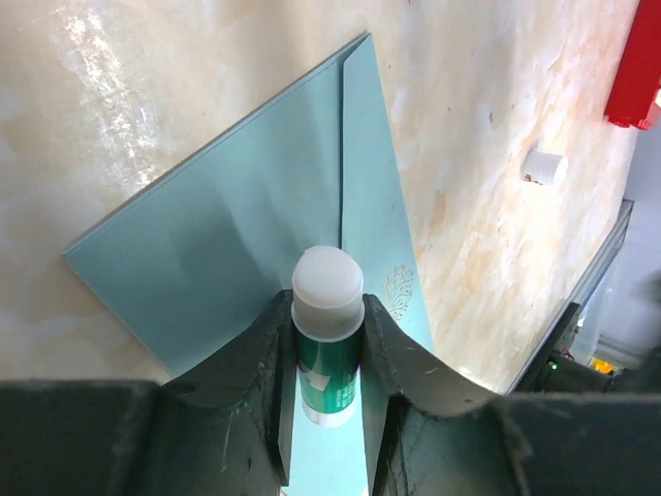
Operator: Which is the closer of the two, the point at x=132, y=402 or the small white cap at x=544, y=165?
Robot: The point at x=132, y=402
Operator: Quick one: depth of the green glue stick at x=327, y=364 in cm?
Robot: 12.2 centimeters
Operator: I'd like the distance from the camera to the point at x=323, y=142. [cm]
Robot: 14.4 centimeters
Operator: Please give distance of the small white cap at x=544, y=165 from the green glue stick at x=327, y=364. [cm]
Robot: 22.3 centimeters
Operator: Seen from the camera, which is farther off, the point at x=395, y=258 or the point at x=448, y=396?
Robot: The point at x=395, y=258
